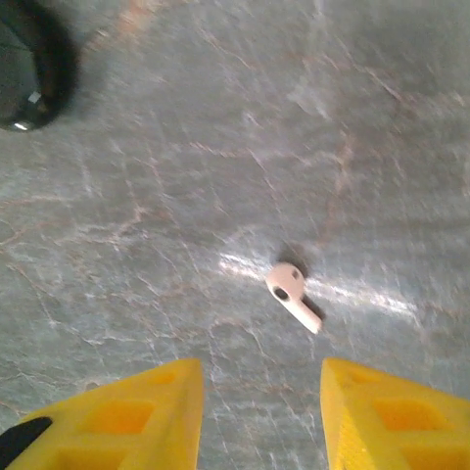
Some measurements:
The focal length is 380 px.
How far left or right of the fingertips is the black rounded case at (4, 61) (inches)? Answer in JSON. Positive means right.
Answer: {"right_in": -3.5}
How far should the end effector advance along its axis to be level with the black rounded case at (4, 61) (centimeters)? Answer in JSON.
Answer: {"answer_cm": 7.4}
